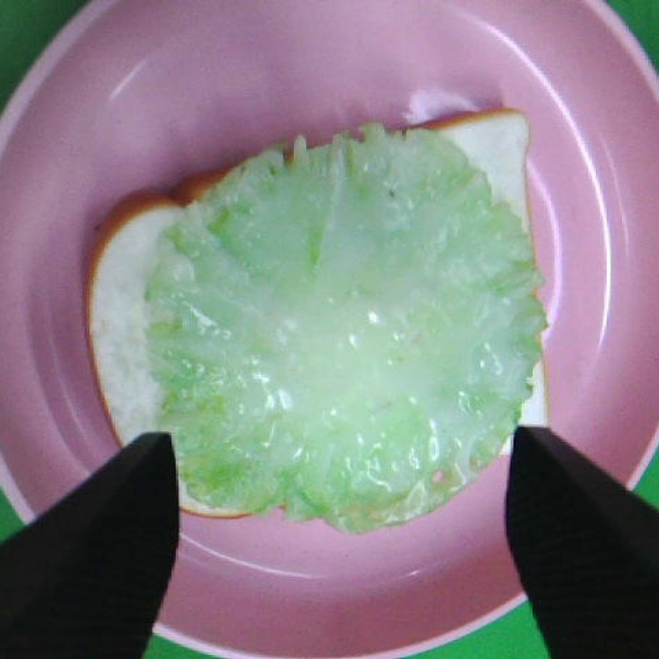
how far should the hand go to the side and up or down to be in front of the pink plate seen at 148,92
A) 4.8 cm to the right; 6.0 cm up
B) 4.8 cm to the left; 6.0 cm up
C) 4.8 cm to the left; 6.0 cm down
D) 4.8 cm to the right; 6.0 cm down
B
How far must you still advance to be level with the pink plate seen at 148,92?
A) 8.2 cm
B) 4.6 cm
A
